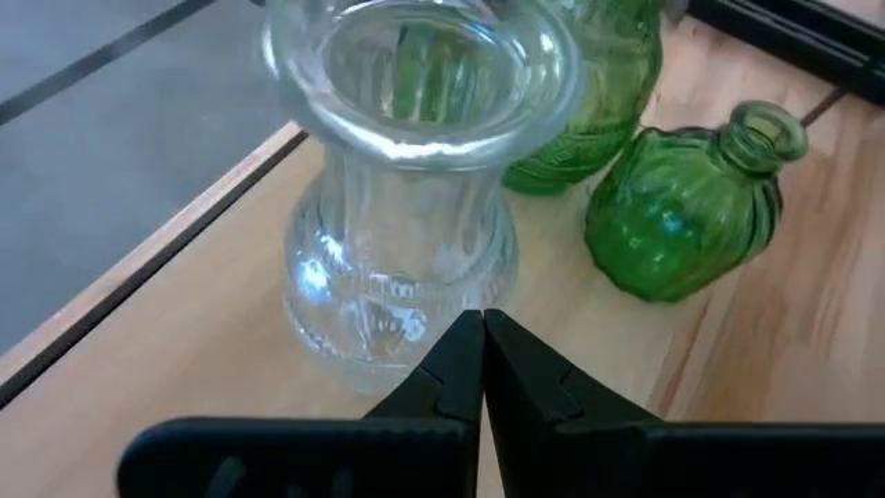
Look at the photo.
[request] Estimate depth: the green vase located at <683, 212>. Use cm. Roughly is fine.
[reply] Roughly 17 cm from the viewpoint.
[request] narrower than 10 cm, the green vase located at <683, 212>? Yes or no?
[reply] Yes
